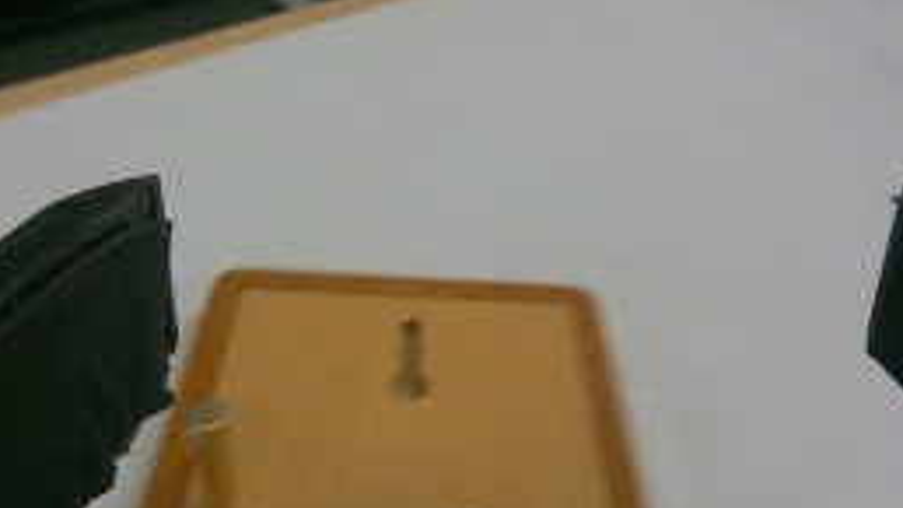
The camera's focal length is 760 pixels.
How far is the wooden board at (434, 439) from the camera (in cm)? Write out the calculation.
Real span ≈ 11.8 cm
Edge pixels: (166, 439), (621, 439)
Span in pixels = 621 − 166 = 455 px
Depth = focal length × real span / span in pixels = 760 × 11.8 / 455 = 19.7 cm
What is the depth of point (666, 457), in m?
0.22
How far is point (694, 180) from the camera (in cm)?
33.7
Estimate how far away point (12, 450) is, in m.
0.06
